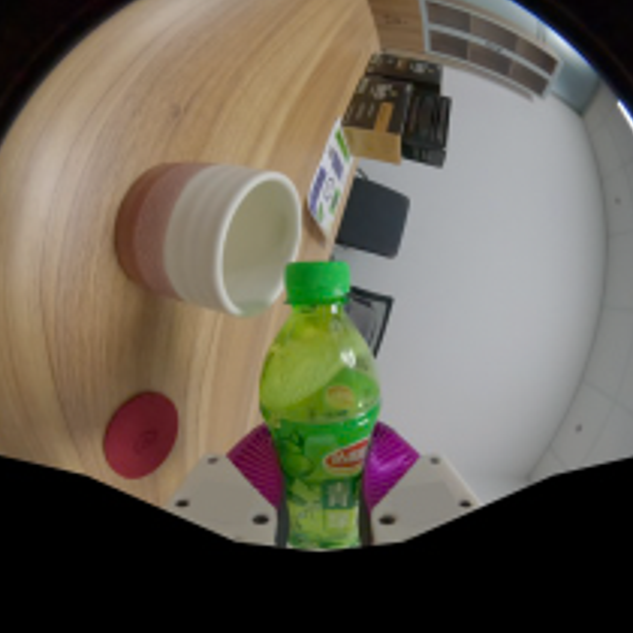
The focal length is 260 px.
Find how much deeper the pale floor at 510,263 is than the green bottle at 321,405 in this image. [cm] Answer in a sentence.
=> From the camera, the pale floor at 510,263 is more distant than the green bottle at 321,405 by 114.1 centimetres.
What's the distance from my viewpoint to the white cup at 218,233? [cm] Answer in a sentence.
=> As far as I can tell, the white cup at 218,233 is 8.7 centimetres from the camera.
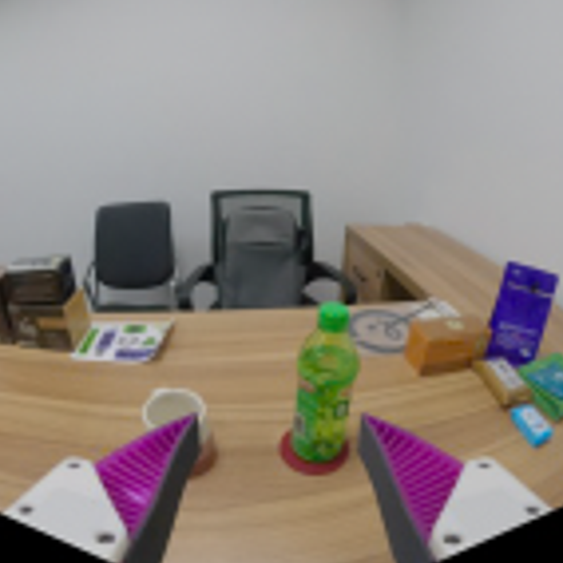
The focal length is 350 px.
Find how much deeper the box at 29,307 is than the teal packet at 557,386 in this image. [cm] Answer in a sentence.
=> From the camera, the box at 29,307 is more distant than the teal packet at 557,386 by 8.2 centimetres.
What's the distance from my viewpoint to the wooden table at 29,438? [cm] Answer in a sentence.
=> As far as I can tell, the wooden table at 29,438 is 35.3 centimetres from the camera.
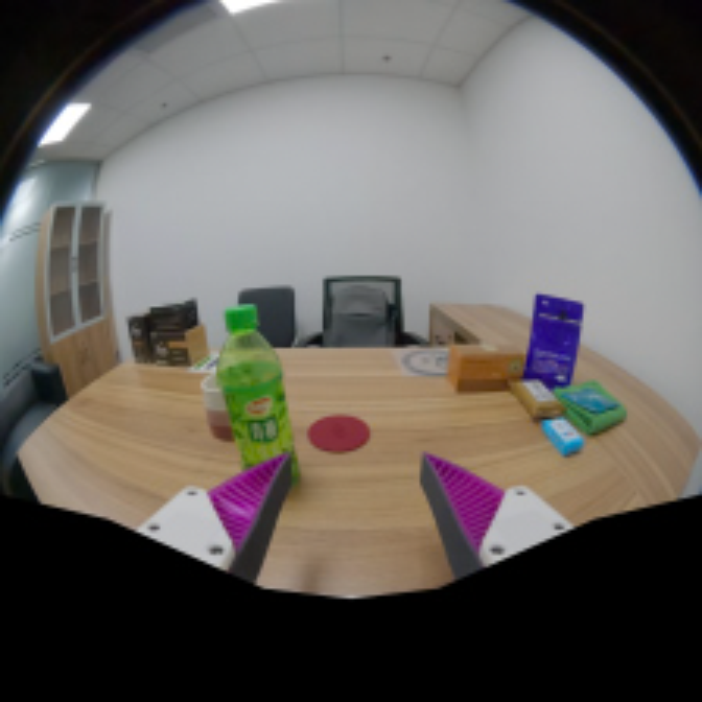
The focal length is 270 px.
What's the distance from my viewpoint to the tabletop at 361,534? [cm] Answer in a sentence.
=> As far as I can tell, the tabletop at 361,534 is 21.8 centimetres from the camera.
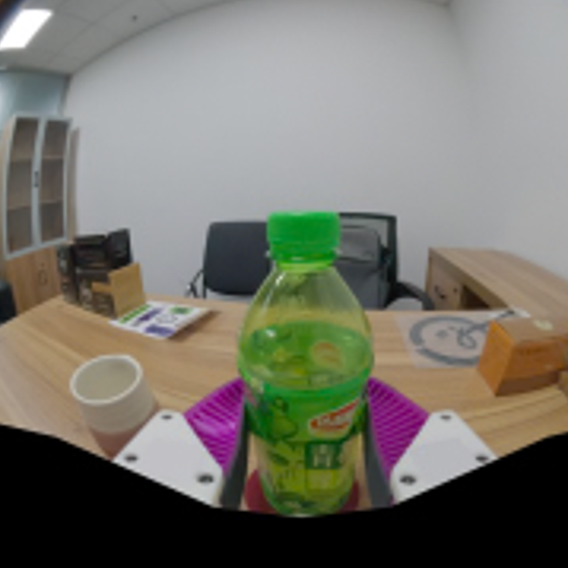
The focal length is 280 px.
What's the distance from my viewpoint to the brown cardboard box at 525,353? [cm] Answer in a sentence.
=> As far as I can tell, the brown cardboard box at 525,353 is 20.9 centimetres from the camera.
